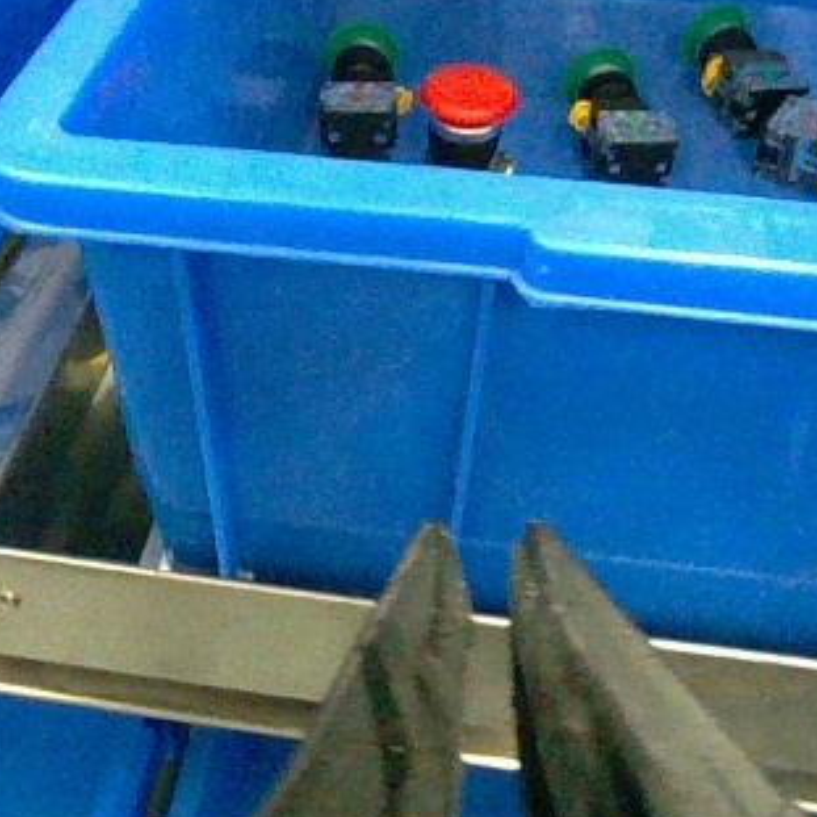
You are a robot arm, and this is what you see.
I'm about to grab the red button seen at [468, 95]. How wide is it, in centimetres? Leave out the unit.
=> 4.4
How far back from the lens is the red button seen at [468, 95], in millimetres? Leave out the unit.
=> 474
